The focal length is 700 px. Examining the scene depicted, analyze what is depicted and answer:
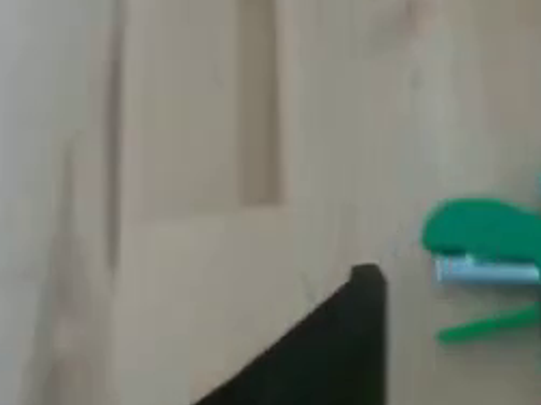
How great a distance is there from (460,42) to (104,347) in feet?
0.417

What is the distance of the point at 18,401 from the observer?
0.651 ft

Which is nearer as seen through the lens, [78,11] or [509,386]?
[509,386]

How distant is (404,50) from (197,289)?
0.286 feet

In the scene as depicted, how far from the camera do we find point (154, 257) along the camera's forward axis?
0.652ft

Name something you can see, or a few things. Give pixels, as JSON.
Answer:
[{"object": "small green staple remover", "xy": [509, 246]}]

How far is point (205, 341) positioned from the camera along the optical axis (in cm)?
18.8

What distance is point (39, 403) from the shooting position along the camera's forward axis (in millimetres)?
196

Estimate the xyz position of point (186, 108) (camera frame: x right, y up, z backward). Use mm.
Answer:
(-23, 27, -208)

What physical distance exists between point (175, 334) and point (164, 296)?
1.1 cm

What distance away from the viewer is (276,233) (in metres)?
0.191

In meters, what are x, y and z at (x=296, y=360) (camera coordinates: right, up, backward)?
(0.003, -0.017, -0.076)

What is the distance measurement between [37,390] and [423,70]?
5.27 inches

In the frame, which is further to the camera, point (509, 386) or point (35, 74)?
point (35, 74)

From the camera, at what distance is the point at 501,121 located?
180mm

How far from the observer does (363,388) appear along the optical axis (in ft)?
0.269

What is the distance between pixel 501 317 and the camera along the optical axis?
167 mm
